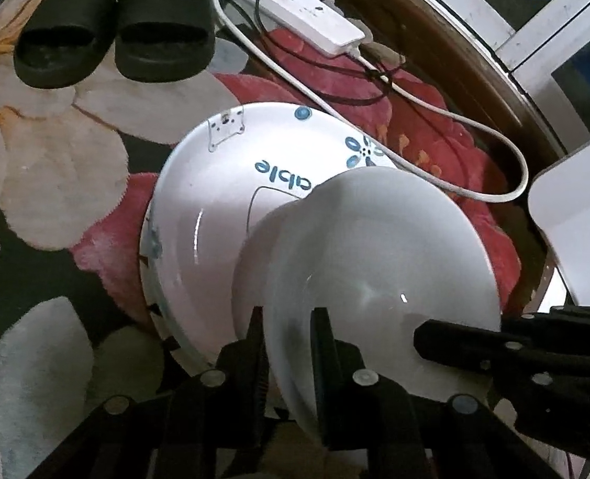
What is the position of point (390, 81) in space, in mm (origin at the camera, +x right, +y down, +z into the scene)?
(124, -204, 370)

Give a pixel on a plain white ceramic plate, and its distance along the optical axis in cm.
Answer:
[381,253], 14.7 cm

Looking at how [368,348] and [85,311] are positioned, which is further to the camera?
[85,311]

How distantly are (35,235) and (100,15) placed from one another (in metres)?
0.202

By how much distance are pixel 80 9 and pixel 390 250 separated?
1.048ft

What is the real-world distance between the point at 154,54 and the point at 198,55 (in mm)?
41

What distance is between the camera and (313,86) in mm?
322

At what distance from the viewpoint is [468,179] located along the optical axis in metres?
0.382

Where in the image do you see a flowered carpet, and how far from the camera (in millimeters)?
(35,180), 175 millimeters

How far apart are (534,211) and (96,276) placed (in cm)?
42.5

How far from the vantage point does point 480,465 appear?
0.047m

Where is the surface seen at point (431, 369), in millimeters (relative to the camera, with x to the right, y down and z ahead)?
(63, 60, 131)

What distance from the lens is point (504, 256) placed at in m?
0.348

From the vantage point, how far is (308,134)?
21.8 cm

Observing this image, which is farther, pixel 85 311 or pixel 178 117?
pixel 178 117

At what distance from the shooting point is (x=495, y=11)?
335 millimetres

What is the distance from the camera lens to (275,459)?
0.176m

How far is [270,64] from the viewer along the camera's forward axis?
0.292m

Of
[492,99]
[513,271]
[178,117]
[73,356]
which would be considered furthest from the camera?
[492,99]
